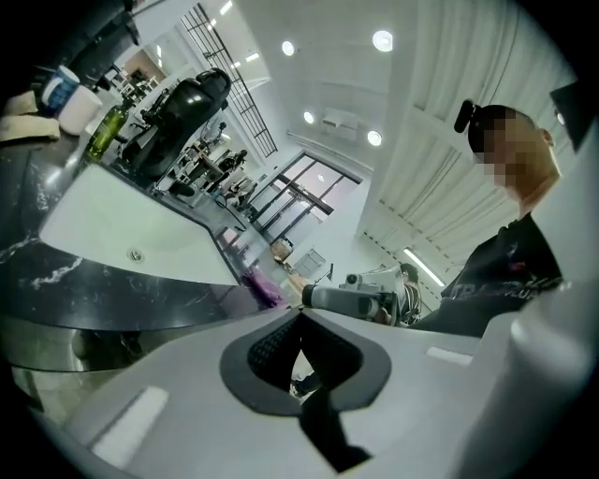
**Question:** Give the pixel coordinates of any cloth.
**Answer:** <262, 284>

